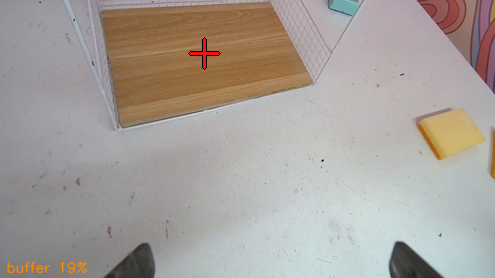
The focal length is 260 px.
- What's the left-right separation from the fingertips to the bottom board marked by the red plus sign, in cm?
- 10.0 cm left
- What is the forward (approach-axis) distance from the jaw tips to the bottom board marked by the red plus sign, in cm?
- 33.6 cm
